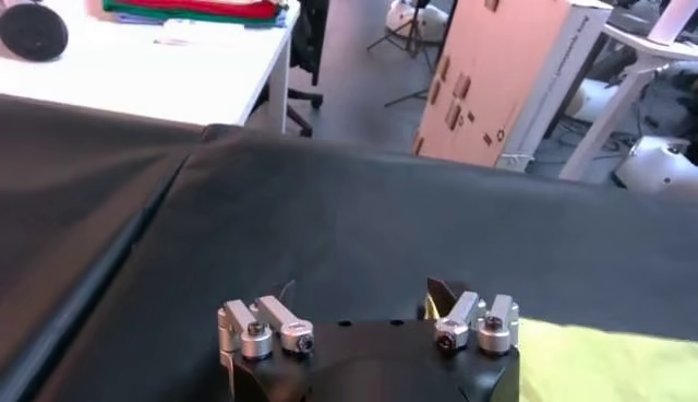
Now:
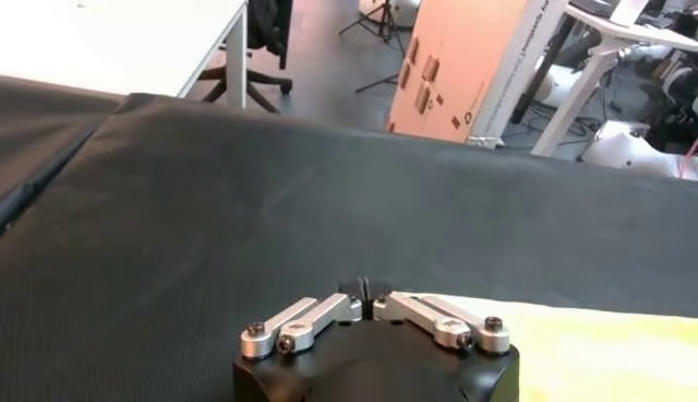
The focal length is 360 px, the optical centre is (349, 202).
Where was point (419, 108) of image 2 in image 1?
[449, 124]
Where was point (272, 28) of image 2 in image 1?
[306, 48]
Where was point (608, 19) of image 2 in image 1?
[645, 37]
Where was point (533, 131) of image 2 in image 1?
[564, 146]
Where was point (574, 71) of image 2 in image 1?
[607, 86]
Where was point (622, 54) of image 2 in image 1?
[659, 69]
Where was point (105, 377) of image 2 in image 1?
[227, 379]
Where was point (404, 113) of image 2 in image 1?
[433, 128]
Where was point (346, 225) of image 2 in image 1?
[411, 249]
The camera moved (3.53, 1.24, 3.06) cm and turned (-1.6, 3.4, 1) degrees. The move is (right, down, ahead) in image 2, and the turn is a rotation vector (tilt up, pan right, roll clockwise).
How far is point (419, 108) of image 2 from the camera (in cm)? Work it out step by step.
Match in image 1: (449, 124)
Lens distortion: small
Corrected for the turn = (449, 124) rotated by (1.6, -3.4, -1) degrees = (425, 113)
Parallax in x = 425 − 419 = 6 px, too small to triangulate
Depth by eye ≈ 144.2 cm
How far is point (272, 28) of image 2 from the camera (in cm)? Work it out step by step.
Match in image 1: (306, 48)
Lens distortion: small
Corrected for the turn = (306, 48) rotated by (1.6, -3.4, -1) degrees = (281, 35)
Parallax in x = 281 − 272 = 9 px, too small to triangulate
Depth by eye ≈ 147.6 cm
